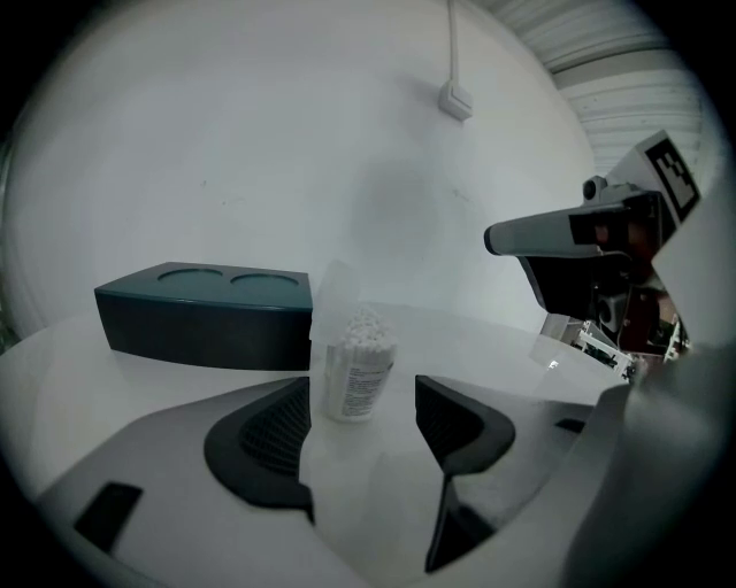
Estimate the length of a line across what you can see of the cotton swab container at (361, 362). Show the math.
Real size ≈ 4.1 cm
Edge pixels: (327, 353), (387, 377)
Size in the image = √((387 − 327)² + (377 − 353)²) = 65 px
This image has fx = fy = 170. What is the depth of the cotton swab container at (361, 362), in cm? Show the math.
Depth = focal length × real size / size in the image = 170 × 4.1 / 65 = 10.7 cm
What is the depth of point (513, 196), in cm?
43.3
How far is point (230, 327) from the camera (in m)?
0.12
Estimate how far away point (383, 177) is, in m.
0.33
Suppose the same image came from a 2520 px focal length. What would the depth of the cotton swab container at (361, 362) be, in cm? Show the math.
Depth = focal length × real size / size in the image = 2520 × 4.1 / 65 = 159.0 cm
